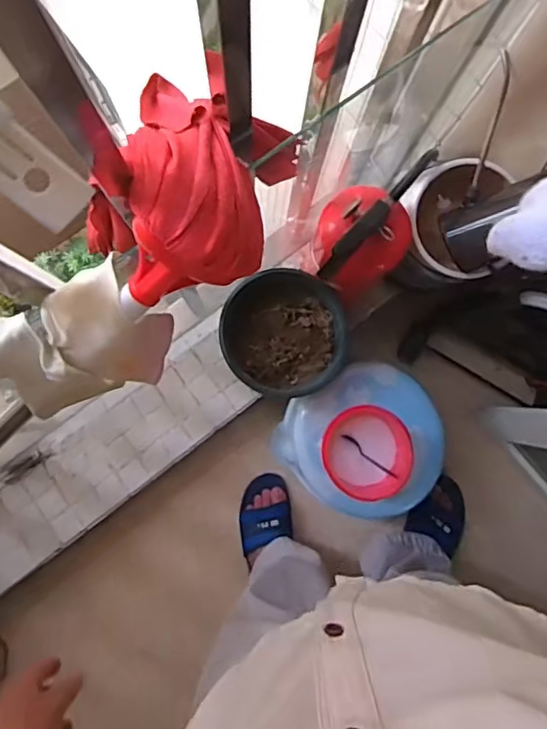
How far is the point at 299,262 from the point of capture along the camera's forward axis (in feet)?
3.725

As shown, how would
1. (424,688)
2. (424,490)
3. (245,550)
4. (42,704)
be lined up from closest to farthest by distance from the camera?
(424,688) < (42,704) < (424,490) < (245,550)

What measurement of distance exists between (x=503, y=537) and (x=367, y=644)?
3.573 ft

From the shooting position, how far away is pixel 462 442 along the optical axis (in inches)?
54.36

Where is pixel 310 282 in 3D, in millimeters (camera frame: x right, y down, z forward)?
(66, -163, 1041)

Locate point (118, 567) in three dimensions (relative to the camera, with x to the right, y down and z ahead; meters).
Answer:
(-0.336, 0.408, 1.315)

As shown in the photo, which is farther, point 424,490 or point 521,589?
point 521,589

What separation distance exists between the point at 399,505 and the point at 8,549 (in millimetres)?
771

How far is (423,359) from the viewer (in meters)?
1.358

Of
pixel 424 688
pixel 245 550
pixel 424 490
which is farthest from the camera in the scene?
pixel 245 550

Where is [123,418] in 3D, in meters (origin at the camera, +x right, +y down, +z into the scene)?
(-0.308, 0.091, 1.176)

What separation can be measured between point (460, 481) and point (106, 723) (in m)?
0.899

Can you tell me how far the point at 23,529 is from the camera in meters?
1.202

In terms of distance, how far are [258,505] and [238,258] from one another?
37.24 inches

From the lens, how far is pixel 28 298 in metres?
0.521

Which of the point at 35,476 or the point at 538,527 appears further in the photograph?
the point at 538,527

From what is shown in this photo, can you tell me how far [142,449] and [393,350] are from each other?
1.968ft

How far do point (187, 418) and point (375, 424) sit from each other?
0.395m

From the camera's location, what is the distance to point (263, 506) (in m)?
1.323

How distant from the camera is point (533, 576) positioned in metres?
1.334

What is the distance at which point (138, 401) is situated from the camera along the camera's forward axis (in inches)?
46.31

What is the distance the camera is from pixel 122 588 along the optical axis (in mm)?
1321
